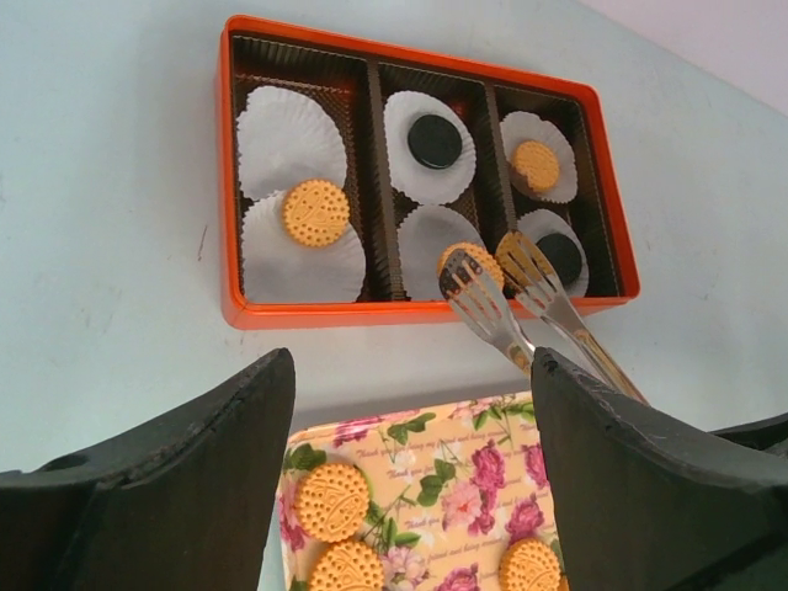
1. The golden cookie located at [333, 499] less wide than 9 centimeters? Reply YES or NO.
YES
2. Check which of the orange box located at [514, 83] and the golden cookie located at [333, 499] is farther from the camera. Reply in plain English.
Between the orange box located at [514, 83] and the golden cookie located at [333, 499], the object deeper in the scene is the orange box.
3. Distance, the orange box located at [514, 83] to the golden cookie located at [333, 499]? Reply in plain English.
From the orange box located at [514, 83] to the golden cookie located at [333, 499] it is 35.4 centimeters.
